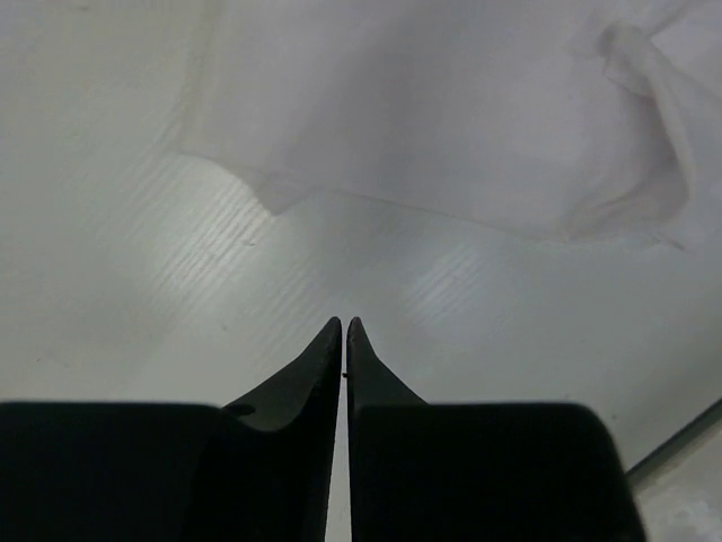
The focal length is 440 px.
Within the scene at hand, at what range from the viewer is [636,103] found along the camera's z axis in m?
0.222

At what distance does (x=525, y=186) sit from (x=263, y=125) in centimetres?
13.6

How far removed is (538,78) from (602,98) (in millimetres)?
36

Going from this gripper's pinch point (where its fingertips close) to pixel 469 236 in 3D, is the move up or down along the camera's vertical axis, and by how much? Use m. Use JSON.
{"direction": "up", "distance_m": 0.037}

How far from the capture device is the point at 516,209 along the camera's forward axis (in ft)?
0.770

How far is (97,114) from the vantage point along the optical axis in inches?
8.05

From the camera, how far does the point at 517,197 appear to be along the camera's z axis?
0.763ft

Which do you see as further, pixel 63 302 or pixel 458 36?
pixel 63 302

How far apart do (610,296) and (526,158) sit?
9.9cm

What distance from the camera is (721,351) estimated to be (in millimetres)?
276

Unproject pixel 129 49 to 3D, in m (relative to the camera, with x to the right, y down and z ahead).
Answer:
(-0.104, -0.102, 0.197)

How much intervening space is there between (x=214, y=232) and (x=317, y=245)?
5.3 centimetres

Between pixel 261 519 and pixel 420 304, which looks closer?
pixel 261 519

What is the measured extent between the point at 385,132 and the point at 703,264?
20.2 centimetres

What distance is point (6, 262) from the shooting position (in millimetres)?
223

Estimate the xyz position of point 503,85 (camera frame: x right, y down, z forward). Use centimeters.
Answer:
(6.9, -9.2, 21.4)

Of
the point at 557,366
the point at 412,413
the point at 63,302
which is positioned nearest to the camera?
the point at 412,413

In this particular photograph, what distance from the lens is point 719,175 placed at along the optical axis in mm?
239

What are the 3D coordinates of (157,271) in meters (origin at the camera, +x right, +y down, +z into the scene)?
(-0.106, -0.002, 0.230)

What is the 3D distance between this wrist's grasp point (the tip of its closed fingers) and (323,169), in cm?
10.0

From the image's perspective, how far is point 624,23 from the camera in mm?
209

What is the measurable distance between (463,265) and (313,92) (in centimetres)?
11.8

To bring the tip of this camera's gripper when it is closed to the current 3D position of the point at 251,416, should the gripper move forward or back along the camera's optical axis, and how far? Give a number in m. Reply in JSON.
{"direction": "back", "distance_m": 0.078}

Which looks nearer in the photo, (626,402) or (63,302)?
(63,302)

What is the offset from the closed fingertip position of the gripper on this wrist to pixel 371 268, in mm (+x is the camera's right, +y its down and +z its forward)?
(12, -20, 90)

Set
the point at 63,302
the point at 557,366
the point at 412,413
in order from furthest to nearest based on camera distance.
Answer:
1. the point at 557,366
2. the point at 63,302
3. the point at 412,413

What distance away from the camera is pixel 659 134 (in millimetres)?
229
